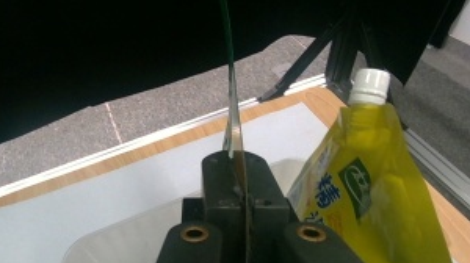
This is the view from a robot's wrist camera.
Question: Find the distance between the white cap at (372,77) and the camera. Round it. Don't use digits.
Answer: Twenty centimetres.

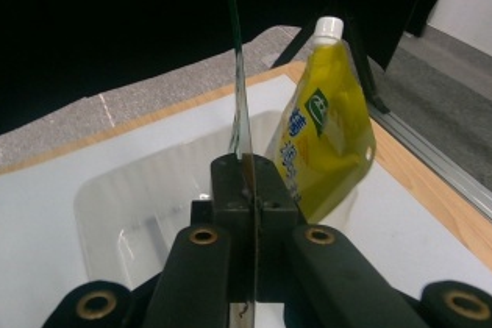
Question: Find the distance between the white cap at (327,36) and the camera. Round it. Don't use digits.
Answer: Twenty-five centimetres.

